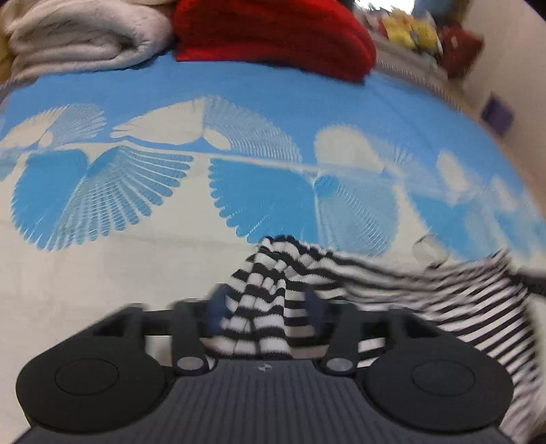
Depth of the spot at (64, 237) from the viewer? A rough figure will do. 19 cm from the camera.
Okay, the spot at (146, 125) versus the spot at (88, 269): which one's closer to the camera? It looks like the spot at (88, 269) is nearer.
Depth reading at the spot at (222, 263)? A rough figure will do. 21 cm, roughly.
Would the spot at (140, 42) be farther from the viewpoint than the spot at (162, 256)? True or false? true
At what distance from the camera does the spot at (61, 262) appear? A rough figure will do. Roughly 18 cm from the viewpoint.
